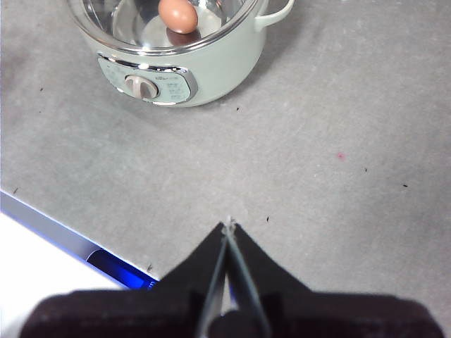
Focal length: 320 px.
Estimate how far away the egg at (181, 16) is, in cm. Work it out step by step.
True size ≈ 4.9 cm
Edges: (160, 16), (197, 16)
Size in the image = 197 − 160 = 37 px
Distance = focal length × true size / size in the image = 320 × 4.9 / 37 = 42.4 cm
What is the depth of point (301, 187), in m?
0.424
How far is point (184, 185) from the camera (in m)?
0.431
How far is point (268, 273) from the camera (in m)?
0.088
